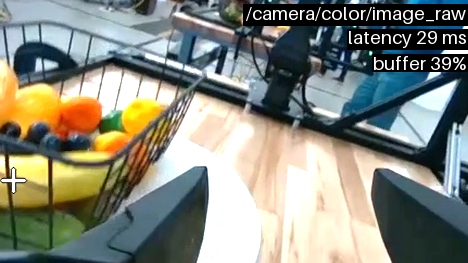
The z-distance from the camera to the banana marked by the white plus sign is 235 mm.
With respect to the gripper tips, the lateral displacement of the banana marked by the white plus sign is 180 mm left.
